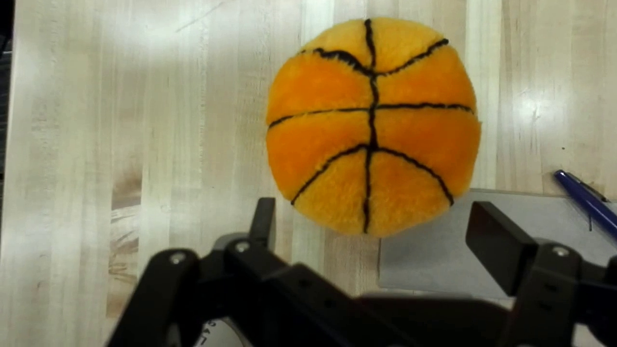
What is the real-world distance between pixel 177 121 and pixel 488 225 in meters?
0.251

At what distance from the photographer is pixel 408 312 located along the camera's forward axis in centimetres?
8.9

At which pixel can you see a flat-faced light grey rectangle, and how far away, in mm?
(434, 260), 275 mm

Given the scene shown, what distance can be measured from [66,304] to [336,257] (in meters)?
0.237

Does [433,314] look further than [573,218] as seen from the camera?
No

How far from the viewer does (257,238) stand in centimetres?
12.2

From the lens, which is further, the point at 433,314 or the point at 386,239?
the point at 386,239

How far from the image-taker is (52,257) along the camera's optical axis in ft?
1.014

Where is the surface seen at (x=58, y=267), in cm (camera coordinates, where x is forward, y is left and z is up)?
(30.8, 21.8, -8.2)

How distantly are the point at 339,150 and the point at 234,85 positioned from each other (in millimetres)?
150

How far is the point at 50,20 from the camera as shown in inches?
12.24

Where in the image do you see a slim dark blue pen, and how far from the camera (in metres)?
(587, 203), 0.256 metres

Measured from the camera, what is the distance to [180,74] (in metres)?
0.302

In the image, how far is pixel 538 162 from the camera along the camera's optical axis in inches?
10.69

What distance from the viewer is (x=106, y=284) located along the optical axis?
0.997 feet

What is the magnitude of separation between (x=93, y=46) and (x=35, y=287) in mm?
216

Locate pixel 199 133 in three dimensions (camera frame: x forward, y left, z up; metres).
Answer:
(0.299, 0.093, 0.034)

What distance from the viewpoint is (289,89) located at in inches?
8.11

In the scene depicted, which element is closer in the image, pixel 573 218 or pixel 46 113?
pixel 573 218
